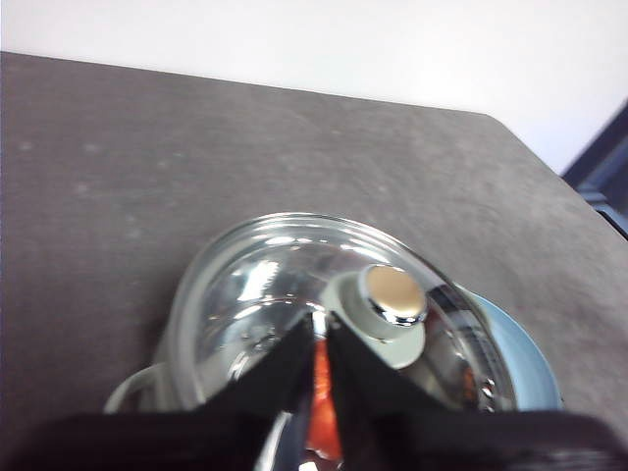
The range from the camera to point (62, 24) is 592 millimetres.
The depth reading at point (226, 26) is 678 millimetres.
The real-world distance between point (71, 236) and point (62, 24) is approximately 337 millimetres.
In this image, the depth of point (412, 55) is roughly 866 millimetres.
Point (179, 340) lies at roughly 253 millimetres from the camera.
